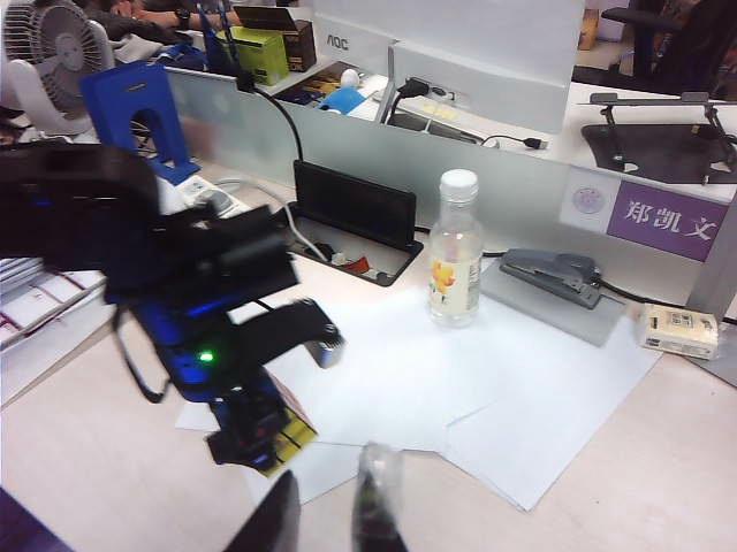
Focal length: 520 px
[INFO] the white cap at pixel (x=458, y=185) real width (m): 0.040
[INFO] 3D distance between the white cap at pixel (x=458, y=185) and the grey stapler at pixel (x=552, y=269) (m): 0.226
